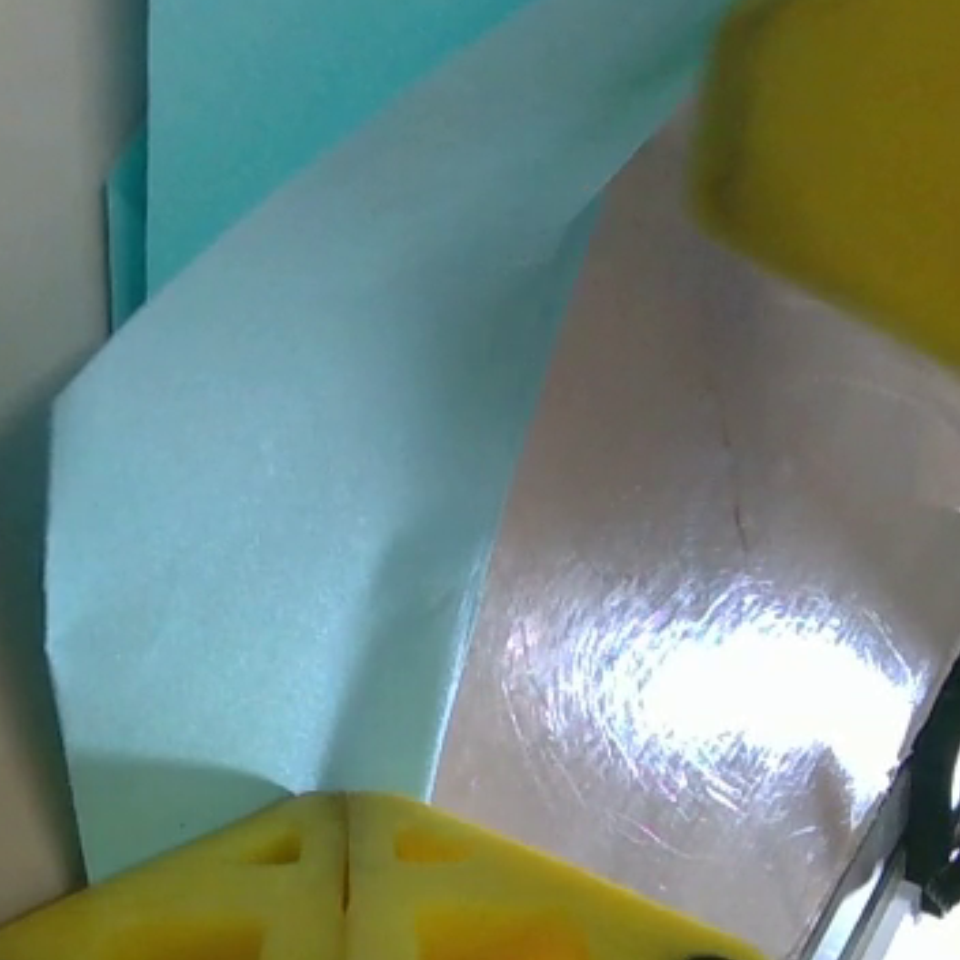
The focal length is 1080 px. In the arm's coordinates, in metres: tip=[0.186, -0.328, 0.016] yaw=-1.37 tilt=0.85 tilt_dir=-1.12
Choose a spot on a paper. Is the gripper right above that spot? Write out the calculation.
Paper: pixel (274, 535)
Where the gripper would land: (324, 838)
Gap right in the picture ≈ -0.005 m
Gap up in the picture ≈ 0.030 m
Picture right, in the arm's axes = (cos(yaw), sin(yaw)) = (cos(-1.37), sin(-1.37)) = (0.199, -0.980)
Picture up, in the arm's axes = (-sin(yaw), cos(yaw)) = (0.980, 0.199)
Move = gap right × picture right + gap up × picture up = -0.005 × (0.199, -0.980) + 0.030 × (0.980, 0.199) = (0.028, 0.011) m
New position = tip + move = (0.186, -0.328) + (0.028, 0.011) = (0.214, -0.317) m
Length of the move = √(0.028² + 0.011²) = 0.030 m
Lined up (within 0.02 m)? 0.030 ≥ 0.02, so no
